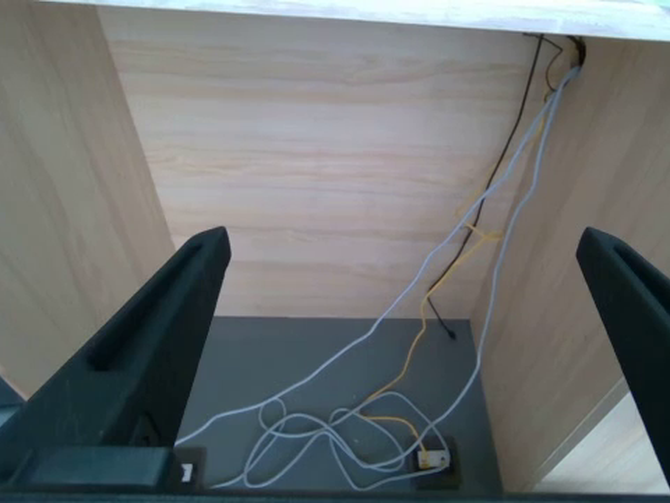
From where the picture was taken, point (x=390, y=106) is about 83 cm away.
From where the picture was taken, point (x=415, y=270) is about 111 cm away.
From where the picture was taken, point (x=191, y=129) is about 87 cm away.
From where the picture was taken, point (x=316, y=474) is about 100 cm away.
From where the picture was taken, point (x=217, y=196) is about 97 cm away.
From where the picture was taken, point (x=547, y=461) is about 78 cm away.
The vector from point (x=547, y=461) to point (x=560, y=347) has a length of 21 cm.
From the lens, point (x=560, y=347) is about 75 cm away.
